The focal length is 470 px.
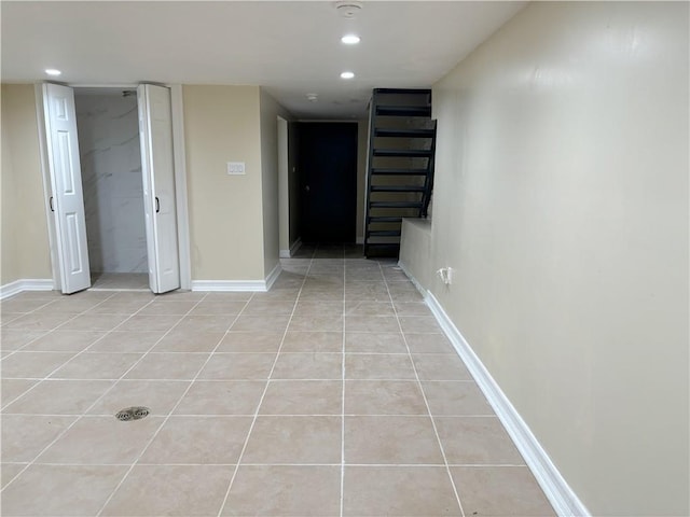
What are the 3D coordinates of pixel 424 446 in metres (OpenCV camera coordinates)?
(0.38, 0.90, 2.22)

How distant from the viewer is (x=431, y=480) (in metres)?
1.98

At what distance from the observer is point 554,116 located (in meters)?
1.92

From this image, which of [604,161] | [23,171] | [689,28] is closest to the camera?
[689,28]

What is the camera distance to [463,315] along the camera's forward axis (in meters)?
3.30

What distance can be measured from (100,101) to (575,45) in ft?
17.5

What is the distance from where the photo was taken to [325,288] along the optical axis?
5.14 m

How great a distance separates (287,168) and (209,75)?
8.65ft

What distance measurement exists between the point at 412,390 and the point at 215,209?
2977 mm

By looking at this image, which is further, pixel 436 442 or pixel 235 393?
pixel 235 393

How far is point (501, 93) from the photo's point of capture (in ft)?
8.48

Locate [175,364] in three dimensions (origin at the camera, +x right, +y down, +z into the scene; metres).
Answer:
(-1.14, 0.71, 3.14)

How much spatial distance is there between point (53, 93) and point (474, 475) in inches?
192

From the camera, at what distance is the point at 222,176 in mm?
4758

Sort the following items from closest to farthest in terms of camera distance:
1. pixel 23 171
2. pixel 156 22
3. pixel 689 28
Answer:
1. pixel 689 28
2. pixel 156 22
3. pixel 23 171

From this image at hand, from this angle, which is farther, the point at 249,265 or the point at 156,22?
the point at 249,265

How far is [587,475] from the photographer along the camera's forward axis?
1626 millimetres

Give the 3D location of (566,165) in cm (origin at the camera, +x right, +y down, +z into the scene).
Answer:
(86, -36, 181)

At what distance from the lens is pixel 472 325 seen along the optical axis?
10.0 ft

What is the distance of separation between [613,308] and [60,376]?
3.08 metres

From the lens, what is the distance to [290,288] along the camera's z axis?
16.9 feet

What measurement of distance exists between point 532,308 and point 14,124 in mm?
5133

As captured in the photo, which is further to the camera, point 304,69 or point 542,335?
point 304,69
